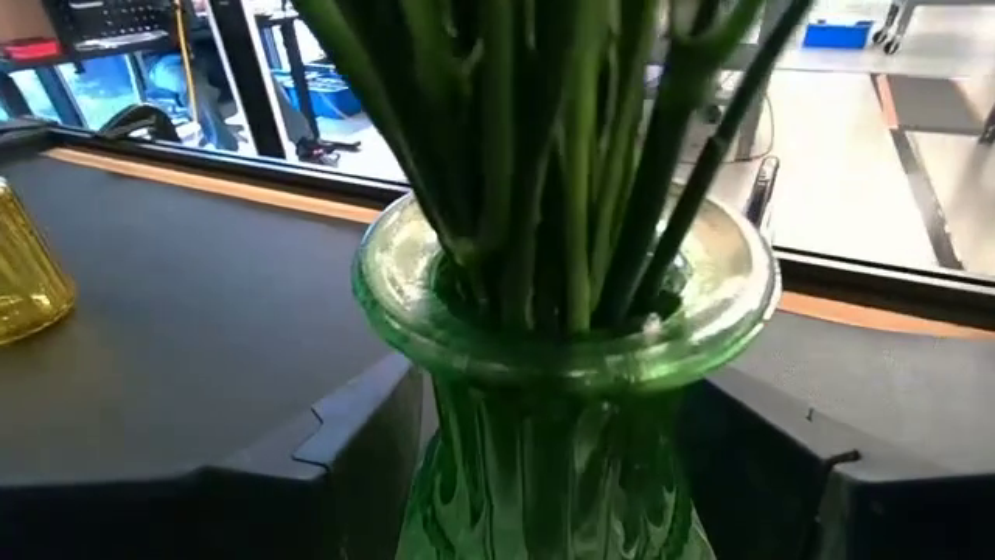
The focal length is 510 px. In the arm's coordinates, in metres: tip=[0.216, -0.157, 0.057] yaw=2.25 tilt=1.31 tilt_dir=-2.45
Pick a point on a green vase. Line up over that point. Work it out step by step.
Green vase: at (551, 483)
Where the gripper would land: (549, 558)
Gap right in the image ≈ -0.003 m
Gap up in the image ≈ -0.031 m (measured parallel to the ground, though from here the point appears above the landing spot)
Image right, in the arm's axes = (cos(yaw), sin(yaw)) = (cos(2.25), sin(2.25)) = (-0.628, 0.778)
Image up, in the arm's axes = (-sin(yaw), cos(yaw)) = (-0.778, -0.628)
Move = gap right · image right + gap up · image up = -0.003 · (-0.628, 0.778) + (-0.031) · (-0.778, -0.628) = (0.026, 0.017) m
Goal = tip + move = (0.216, -0.157) + (0.026, 0.017) = (0.242, -0.140) m
Length of the move = √(0.026² + 0.017²) = 0.031 m
Lined up before the move (within 0.02 m)? 0.031 ≥ 0.02, so no
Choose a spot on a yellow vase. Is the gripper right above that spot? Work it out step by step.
Yellow vase: at (36, 285)
Where the gripper would land: (549, 558)
Gap right in the image ≈ -0.253 m
Gap up in the image ≈ 0.127 m
Image right, in the arm's axes = (cos(yaw), sin(yaw)) = (cos(2.25), sin(2.25)) = (-0.628, 0.778)
Image up, in the arm's axes = (-sin(yaw), cos(yaw)) = (-0.778, -0.628)
Move = gap right · image right + gap up · image up = -0.253 · (-0.628, 0.778) + 0.127 · (-0.778, -0.628) = (0.060, -0.277) m
Goal = tip + move = (0.216, -0.157) + (0.060, -0.277) = (0.276, -0.434) m
Length of the move = √(0.060² + (-0.277)²) = 0.283 m
Lined up (within 0.02 m)? 0.283 ≥ 0.02, so no
